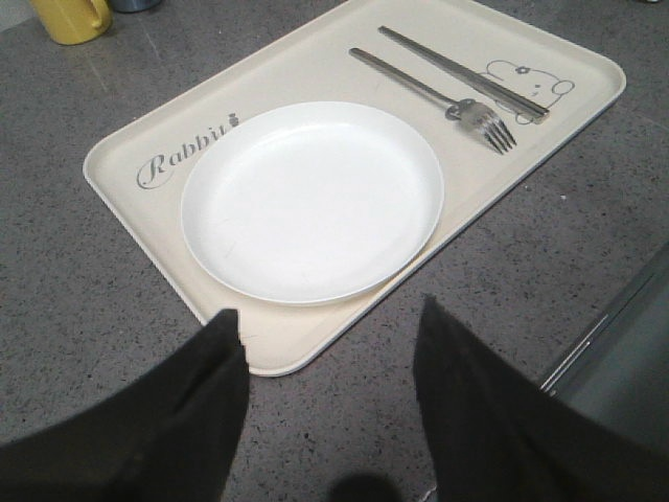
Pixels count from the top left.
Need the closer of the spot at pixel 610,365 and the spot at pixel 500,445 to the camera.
The spot at pixel 500,445.
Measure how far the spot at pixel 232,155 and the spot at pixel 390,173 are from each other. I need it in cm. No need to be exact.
Roughly 12 cm.
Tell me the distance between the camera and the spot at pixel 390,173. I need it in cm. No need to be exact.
Roughly 38 cm.
